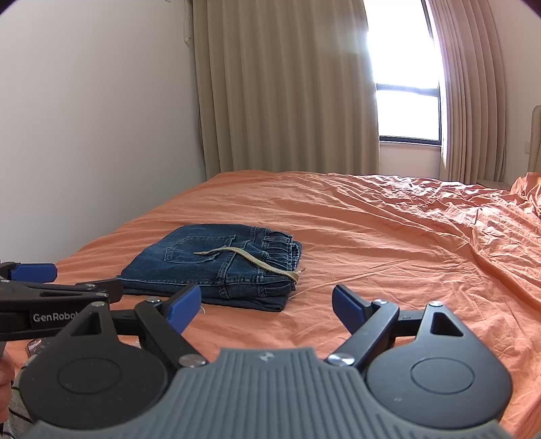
point <176, 305> vs point <356, 123>, which is further away point <356, 123>
Depth reading at point <151, 320>? 72 mm
How far from the camera would you say point <92, 71> is? 856 mm
